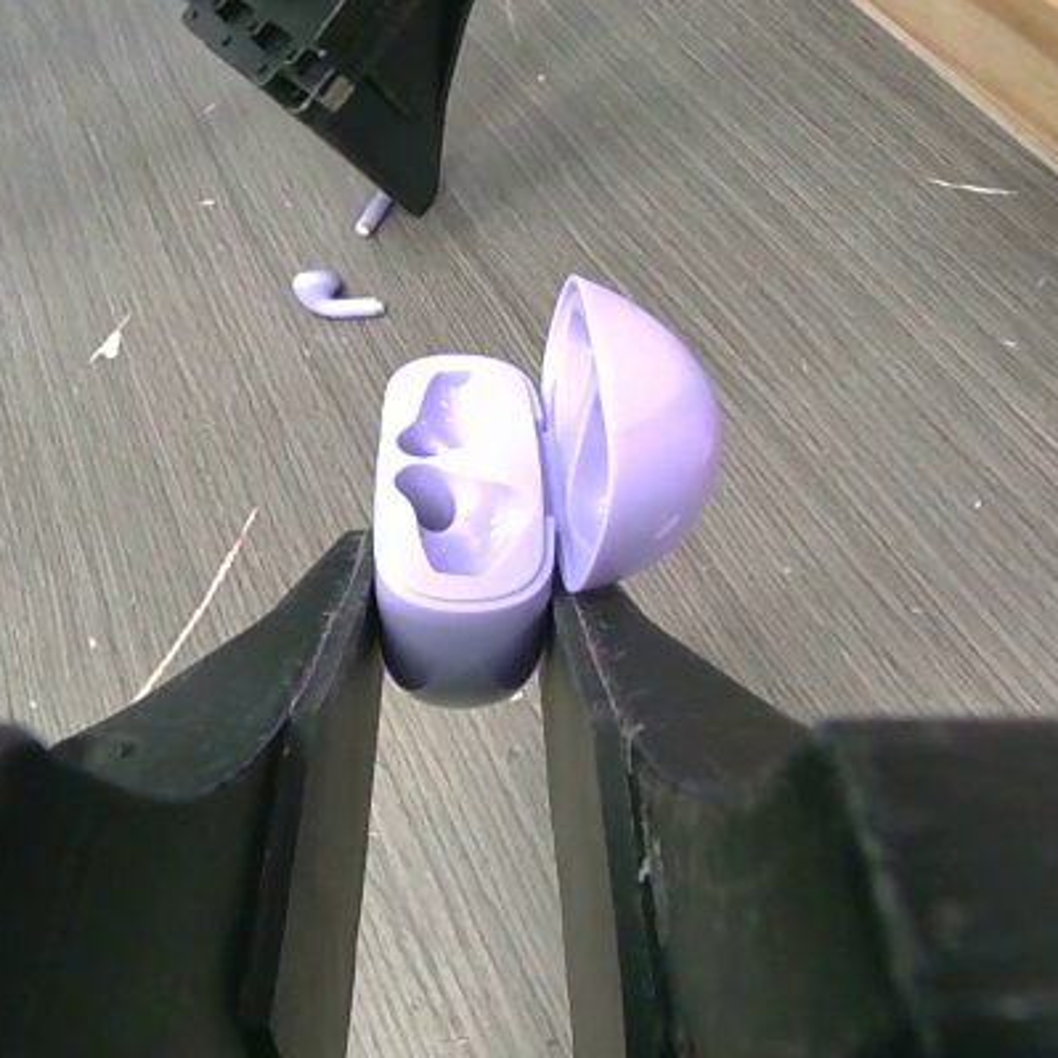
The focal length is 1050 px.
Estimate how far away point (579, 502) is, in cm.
11.5
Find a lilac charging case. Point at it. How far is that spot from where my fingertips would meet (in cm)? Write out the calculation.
Where the fingertips would meet: pixel (461, 558), depth: about 14.9 cm
Lilac charging case: pixel (465, 515), depth: about 12.3 cm
Ahead = object depth - fingertip depth = 12.3 - 14.9 = -2.6 cm
Right of the fingertips: about 0.1 cm
Down from the fingertips: about -0.8 cm
Straight-line distance = sqrt(ahead^2 + right^2 + down^2) = sqrt((-2.6)^2 + 0.1^2 + (-0.8)^2) = 2.7 cm
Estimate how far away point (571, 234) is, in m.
0.350
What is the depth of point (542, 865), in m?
0.247
